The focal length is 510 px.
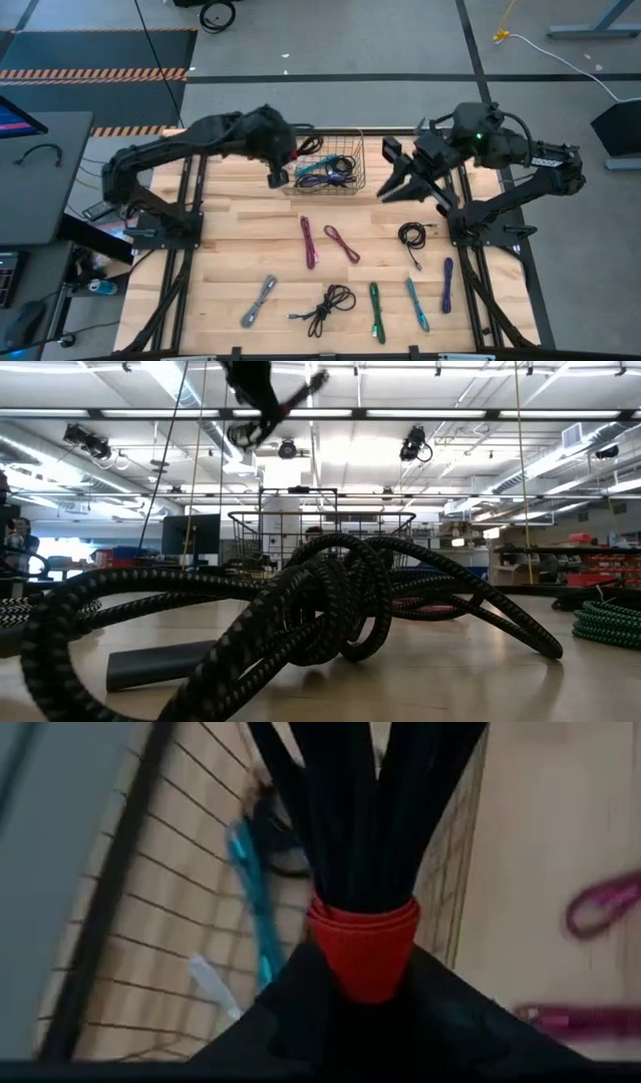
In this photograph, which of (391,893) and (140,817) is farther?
(140,817)

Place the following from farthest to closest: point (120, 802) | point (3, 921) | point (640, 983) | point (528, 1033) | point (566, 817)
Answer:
point (3, 921), point (120, 802), point (566, 817), point (640, 983), point (528, 1033)

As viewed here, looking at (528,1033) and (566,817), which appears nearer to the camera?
(528,1033)

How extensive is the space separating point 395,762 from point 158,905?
1.221ft

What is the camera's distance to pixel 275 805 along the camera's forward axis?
1.306 feet

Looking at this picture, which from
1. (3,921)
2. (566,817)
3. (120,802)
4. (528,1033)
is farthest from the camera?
(3,921)

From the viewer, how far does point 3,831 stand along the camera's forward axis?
1.52m

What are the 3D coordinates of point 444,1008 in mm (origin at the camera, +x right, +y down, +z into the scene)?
(18, 15, 75)

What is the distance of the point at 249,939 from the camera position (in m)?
0.40

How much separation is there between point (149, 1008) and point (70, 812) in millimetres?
1300

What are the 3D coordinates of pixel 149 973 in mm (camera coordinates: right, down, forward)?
(-137, 56, 409)

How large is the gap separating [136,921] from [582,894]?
0.35m

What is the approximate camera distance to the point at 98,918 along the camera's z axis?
419 mm

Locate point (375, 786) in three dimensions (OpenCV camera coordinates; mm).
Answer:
(9, -19, 83)

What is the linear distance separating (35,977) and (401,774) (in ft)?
4.97

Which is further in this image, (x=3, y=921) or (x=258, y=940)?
(x=3, y=921)

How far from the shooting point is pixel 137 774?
44.4 cm

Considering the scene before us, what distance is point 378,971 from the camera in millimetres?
88

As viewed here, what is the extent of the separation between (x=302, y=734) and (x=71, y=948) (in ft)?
1.28

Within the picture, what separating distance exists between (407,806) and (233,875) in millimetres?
348

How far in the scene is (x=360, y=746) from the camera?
8.2cm

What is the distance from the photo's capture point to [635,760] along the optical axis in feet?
1.27

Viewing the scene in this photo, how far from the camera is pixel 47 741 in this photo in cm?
159.1
